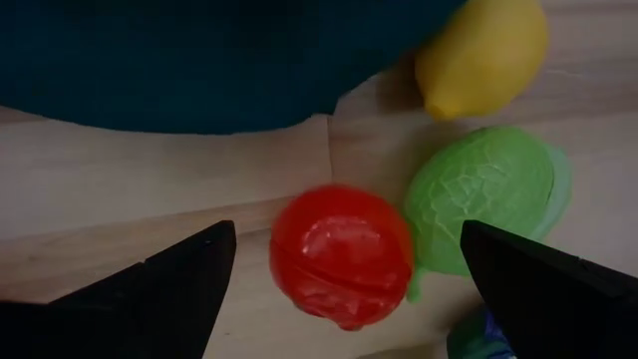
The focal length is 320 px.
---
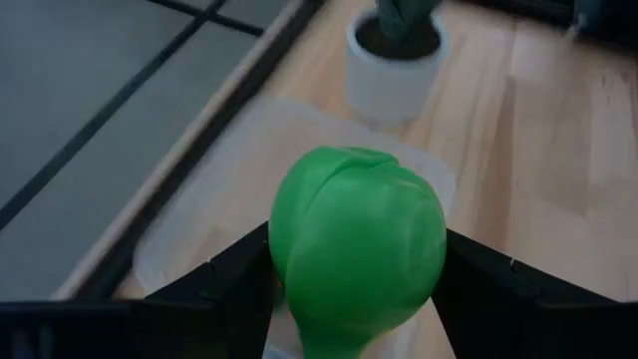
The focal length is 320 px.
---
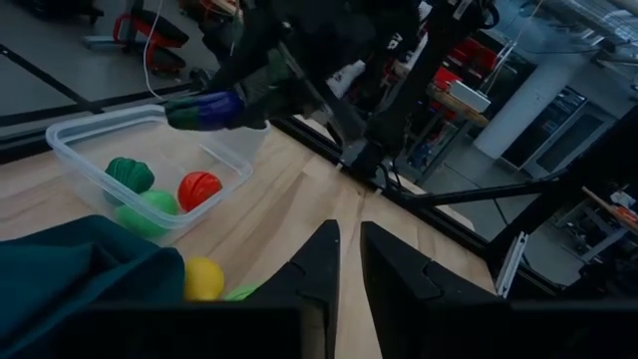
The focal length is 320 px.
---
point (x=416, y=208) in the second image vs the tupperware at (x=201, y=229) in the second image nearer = point (x=416, y=208) in the second image
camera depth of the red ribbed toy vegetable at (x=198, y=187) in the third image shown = 38.3 centimetres
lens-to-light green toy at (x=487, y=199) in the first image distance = 11.4 centimetres
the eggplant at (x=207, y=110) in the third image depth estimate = 26.9 centimetres
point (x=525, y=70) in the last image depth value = 479.0 centimetres
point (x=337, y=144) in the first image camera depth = 14.1 centimetres
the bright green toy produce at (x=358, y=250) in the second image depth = 6.8 centimetres
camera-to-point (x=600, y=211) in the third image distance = 382.5 centimetres
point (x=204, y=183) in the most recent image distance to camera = 39.2 centimetres
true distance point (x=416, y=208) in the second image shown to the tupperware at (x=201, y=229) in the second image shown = 23.8 centimetres
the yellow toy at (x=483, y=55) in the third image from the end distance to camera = 10.5 centimetres
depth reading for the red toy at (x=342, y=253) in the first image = 10.7 centimetres
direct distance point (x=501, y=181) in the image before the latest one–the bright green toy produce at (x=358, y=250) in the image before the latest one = 29.1 centimetres
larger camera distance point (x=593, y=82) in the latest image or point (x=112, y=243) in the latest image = point (x=593, y=82) in the latest image
